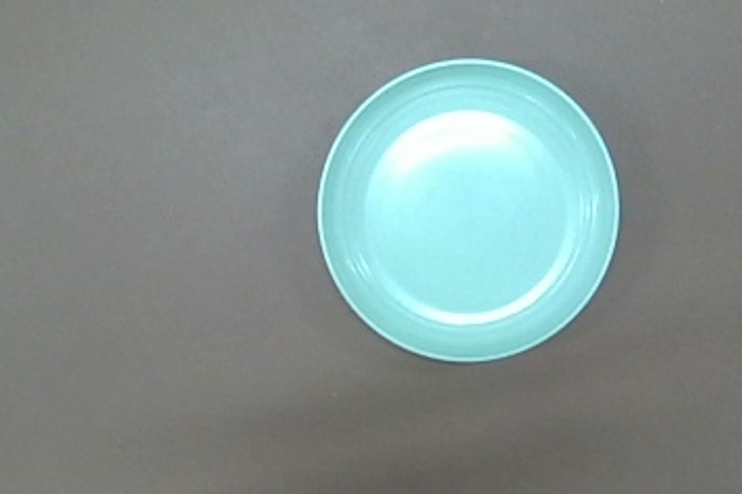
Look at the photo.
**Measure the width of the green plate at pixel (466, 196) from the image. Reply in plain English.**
About 0.197 m across.

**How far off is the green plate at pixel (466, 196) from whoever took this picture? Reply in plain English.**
About 0.544 m from the camera.

